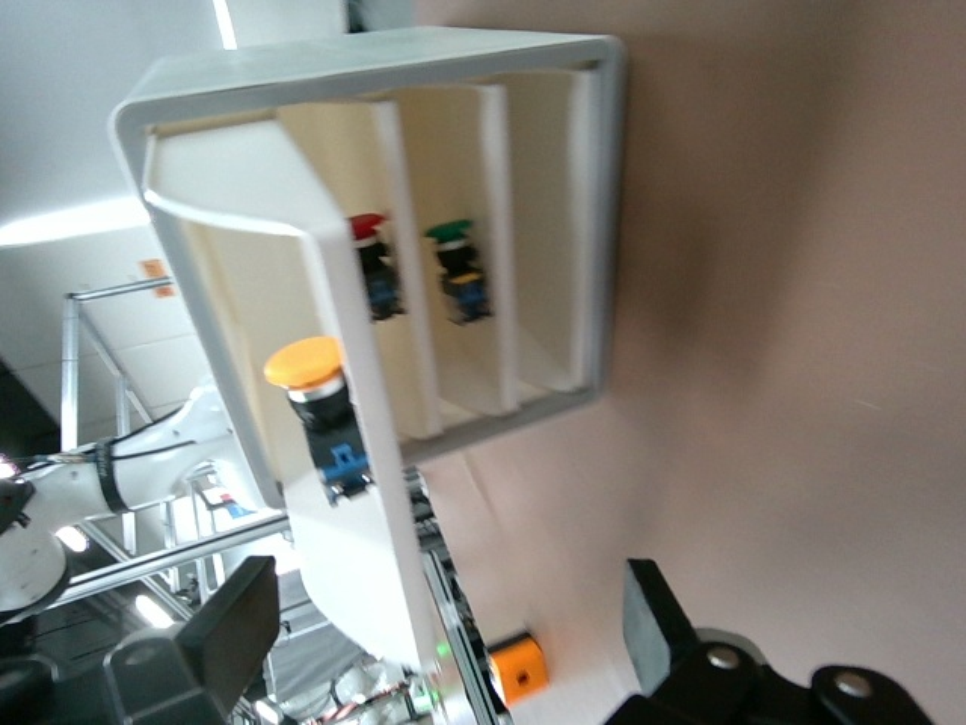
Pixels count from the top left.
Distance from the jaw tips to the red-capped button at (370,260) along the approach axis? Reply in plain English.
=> The forward offset of the red-capped button at (370,260) from the gripper's fingertips along the gripper's axis is 284 millimeters.
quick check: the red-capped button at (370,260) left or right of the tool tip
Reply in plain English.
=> In this image, the red-capped button at (370,260) sits on the gripper's left.
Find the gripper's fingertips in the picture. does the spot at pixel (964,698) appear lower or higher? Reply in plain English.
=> The spot at pixel (964,698) is lower in the picture.
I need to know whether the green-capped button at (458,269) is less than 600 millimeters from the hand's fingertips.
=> yes
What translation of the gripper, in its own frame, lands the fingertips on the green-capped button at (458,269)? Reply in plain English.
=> The fingertips will meet the green-capped button at (458,269) after a gripper-frame move of 13 millimeters left, 113 millimeters up and 302 millimeters forward.
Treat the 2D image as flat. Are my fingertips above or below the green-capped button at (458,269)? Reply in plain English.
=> In the 2D image, the fingertips are below the green-capped button at (458,269).
